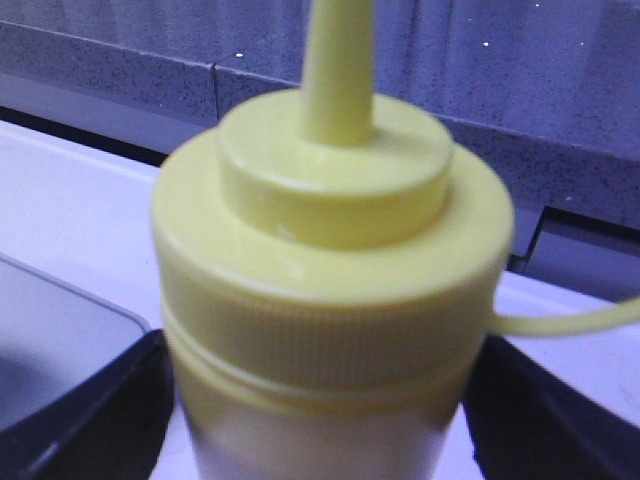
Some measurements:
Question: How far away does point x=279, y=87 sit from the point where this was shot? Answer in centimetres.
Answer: 32.3

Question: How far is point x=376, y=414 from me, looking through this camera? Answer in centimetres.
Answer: 7.1

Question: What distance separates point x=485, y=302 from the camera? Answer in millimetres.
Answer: 78

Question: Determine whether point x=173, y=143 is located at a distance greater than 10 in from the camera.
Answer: yes

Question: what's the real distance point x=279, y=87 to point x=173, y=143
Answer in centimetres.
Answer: 12.8

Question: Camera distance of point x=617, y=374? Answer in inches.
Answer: 10.2

